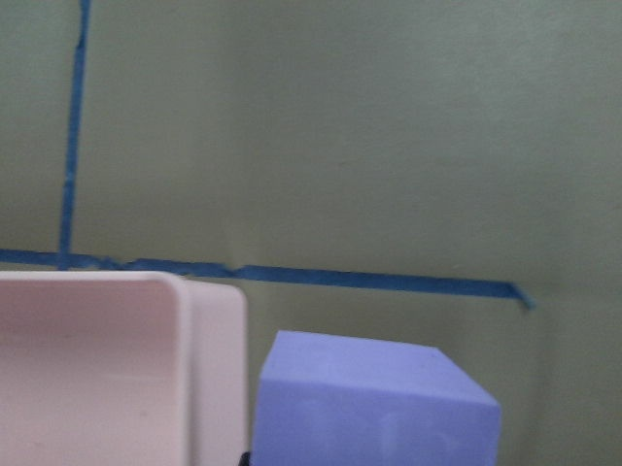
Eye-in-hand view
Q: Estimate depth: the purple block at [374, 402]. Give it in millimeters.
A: about 114 mm
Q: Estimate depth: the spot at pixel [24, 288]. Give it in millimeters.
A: about 333 mm
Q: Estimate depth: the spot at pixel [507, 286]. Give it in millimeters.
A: about 270 mm
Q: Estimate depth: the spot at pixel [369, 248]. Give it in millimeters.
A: about 288 mm
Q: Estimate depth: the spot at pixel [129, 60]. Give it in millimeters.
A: about 336 mm
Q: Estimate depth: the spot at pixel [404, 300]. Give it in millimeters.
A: about 281 mm
